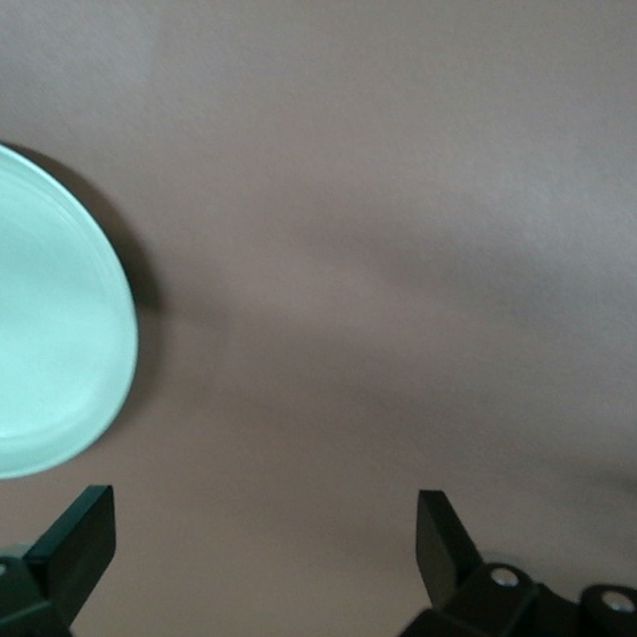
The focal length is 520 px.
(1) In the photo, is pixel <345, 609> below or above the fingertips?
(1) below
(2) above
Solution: (1) below
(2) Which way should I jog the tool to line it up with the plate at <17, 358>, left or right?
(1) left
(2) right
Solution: (1) left
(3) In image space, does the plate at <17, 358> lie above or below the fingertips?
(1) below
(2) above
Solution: (2) above
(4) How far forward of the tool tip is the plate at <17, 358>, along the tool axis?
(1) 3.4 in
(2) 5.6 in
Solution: (2) 5.6 in
